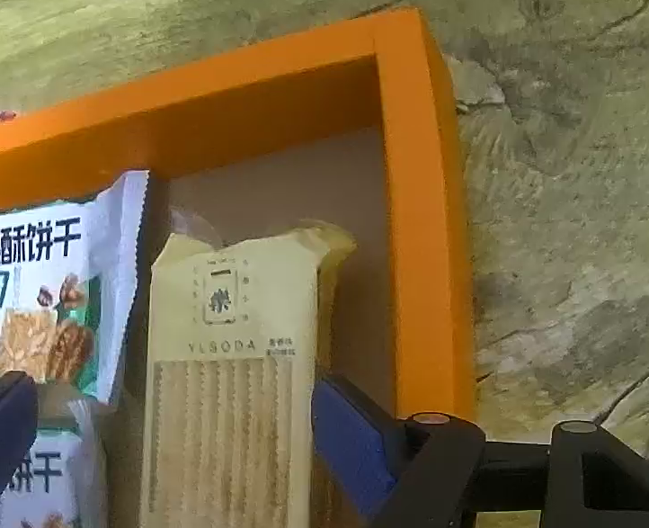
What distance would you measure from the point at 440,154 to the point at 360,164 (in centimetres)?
6.6

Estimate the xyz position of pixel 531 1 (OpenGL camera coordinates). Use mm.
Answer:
(85, 98, -239)

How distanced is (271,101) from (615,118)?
4.87 inches

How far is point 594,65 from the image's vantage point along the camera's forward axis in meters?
0.226

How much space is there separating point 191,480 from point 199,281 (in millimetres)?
62

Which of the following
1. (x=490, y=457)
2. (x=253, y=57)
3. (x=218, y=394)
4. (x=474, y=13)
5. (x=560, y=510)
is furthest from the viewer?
(x=474, y=13)

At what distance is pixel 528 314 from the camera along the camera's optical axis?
0.715ft

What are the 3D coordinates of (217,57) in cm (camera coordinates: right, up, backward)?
(-3.6, 7.2, -22.5)

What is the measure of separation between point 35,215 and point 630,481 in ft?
0.816

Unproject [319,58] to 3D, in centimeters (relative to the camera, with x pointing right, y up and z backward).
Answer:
(0.0, 6.6, -21.0)

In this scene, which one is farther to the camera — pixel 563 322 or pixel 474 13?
pixel 474 13

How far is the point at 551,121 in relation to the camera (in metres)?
0.228

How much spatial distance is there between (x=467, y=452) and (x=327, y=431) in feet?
0.129

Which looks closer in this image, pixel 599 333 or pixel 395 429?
pixel 395 429

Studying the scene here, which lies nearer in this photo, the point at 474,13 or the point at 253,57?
the point at 253,57

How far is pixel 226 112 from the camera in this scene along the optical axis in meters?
0.234

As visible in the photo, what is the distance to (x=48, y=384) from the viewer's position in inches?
9.53

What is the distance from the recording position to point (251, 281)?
7.94 inches

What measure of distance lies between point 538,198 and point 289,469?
12.2cm

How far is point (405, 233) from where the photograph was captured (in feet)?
0.610

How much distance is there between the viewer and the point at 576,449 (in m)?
0.085

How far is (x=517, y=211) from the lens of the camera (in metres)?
0.227

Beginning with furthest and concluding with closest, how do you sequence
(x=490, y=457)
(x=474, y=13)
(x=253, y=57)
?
(x=474, y=13) → (x=253, y=57) → (x=490, y=457)
